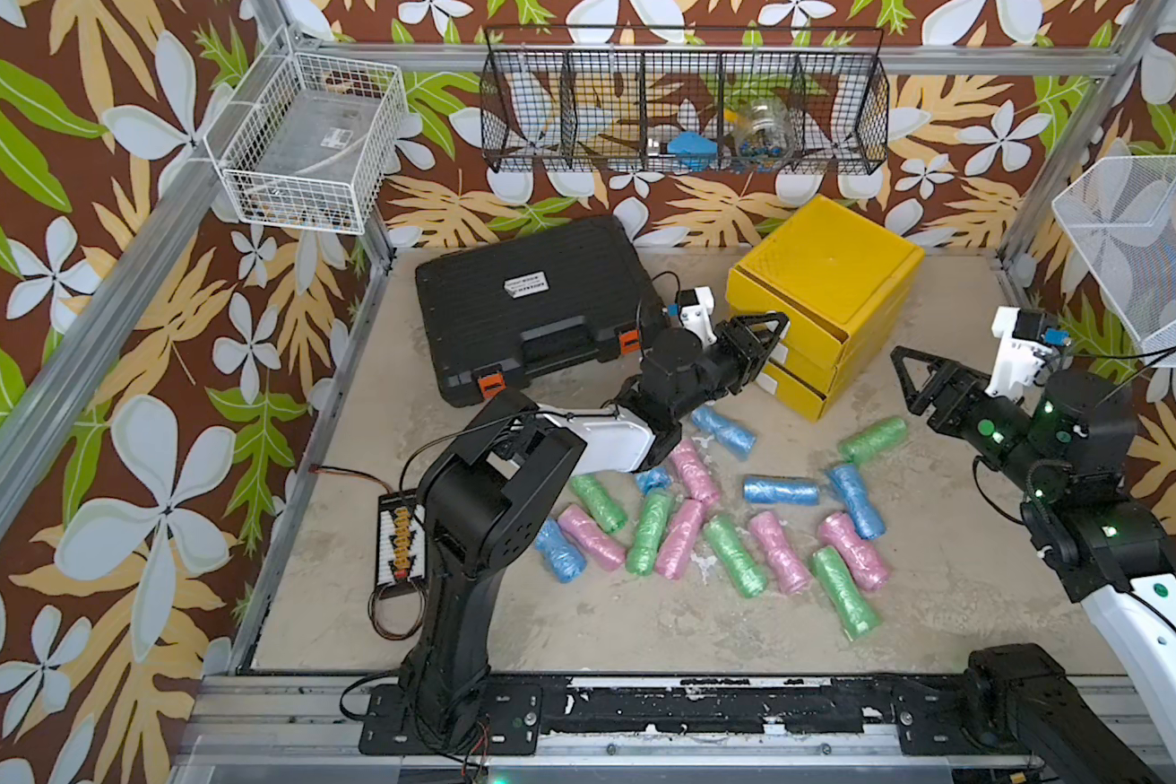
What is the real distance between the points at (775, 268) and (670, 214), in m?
0.359
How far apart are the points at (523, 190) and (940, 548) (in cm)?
87.0
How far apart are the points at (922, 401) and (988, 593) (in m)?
0.377
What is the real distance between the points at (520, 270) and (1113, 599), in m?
0.892
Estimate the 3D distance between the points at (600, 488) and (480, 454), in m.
0.401
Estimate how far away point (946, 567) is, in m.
0.871
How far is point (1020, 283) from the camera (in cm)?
125.9
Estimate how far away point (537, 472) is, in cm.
53.4
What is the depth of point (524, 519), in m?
0.525
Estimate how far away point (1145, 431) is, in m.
0.925
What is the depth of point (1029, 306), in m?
1.222
